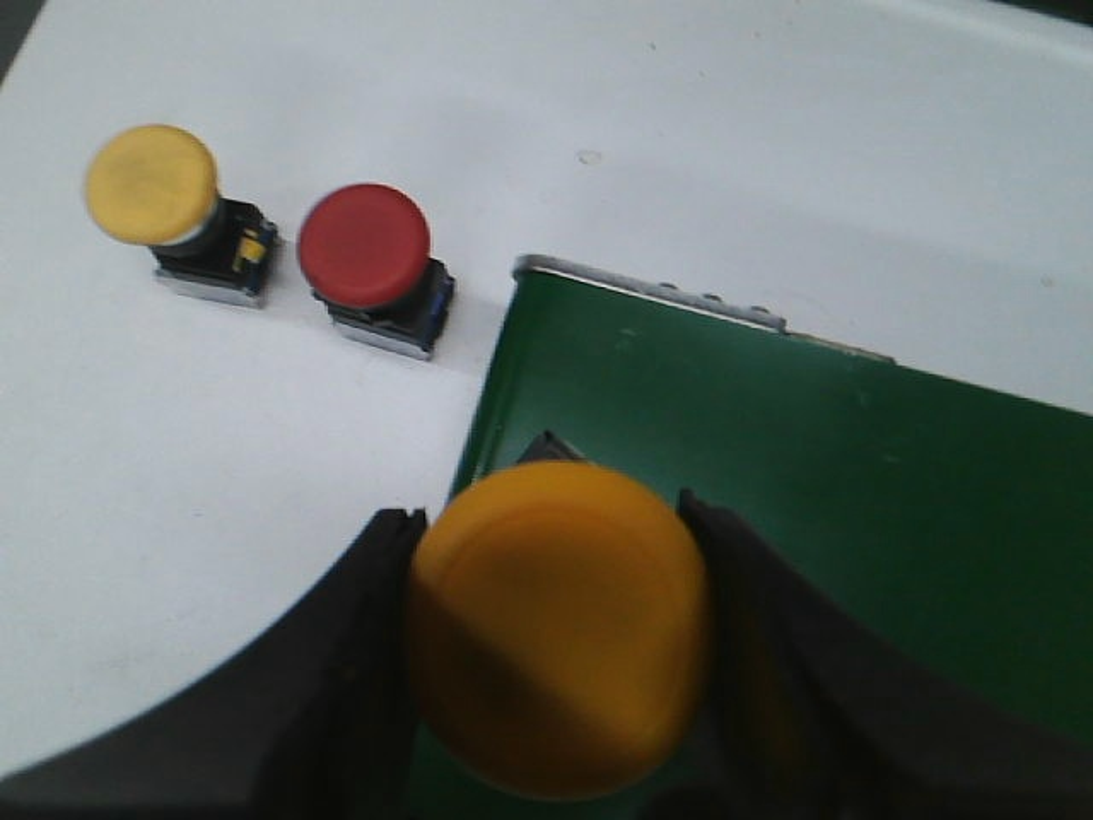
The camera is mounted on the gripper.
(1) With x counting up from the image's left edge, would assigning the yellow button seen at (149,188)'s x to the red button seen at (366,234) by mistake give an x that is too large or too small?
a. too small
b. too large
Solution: a. too small
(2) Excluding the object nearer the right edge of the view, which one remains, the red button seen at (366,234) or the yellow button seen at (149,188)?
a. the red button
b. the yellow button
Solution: b. the yellow button
